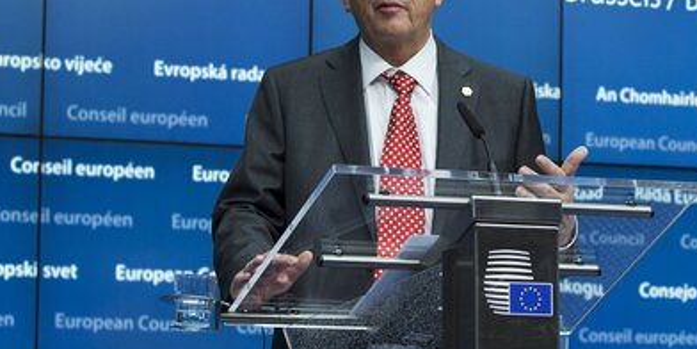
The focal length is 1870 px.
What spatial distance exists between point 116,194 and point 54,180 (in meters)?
0.20

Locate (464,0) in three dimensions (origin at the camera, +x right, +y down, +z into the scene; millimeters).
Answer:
(404, -602, 6495)

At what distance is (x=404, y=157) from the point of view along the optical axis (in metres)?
3.54

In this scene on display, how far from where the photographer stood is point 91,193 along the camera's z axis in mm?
6157

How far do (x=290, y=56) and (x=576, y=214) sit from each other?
11.9 ft

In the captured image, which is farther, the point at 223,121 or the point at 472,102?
the point at 223,121

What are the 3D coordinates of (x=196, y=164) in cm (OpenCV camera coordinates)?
(-50, -3, 624)

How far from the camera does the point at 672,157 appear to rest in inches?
261

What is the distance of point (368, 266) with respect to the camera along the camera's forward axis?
2790 millimetres

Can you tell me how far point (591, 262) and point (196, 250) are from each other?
3456 millimetres

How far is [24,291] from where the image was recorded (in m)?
6.06

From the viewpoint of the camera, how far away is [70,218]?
6134 millimetres

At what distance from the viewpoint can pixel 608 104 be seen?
6588 millimetres

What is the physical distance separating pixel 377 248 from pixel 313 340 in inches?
9.6

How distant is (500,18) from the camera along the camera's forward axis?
652 cm

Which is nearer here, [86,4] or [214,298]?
[214,298]

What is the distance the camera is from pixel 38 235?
610cm

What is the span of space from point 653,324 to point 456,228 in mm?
3988

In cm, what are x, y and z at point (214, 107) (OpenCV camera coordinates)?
(-44, -22, 624)

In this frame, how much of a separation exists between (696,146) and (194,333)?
1915mm
